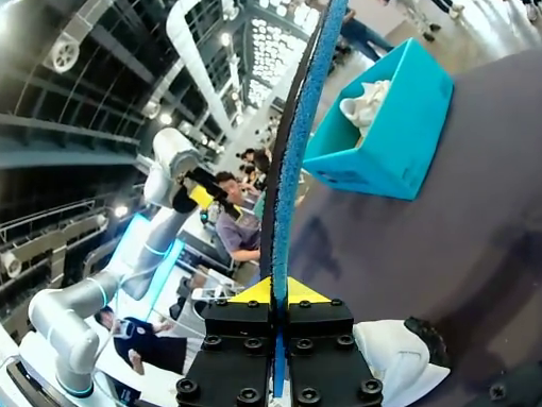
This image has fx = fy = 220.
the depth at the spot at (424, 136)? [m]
0.304 m.
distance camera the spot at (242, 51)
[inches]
248.8 in.
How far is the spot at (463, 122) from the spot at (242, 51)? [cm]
798.4 cm.
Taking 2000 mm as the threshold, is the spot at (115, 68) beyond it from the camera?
Yes.
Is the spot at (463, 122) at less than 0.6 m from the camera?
Yes.
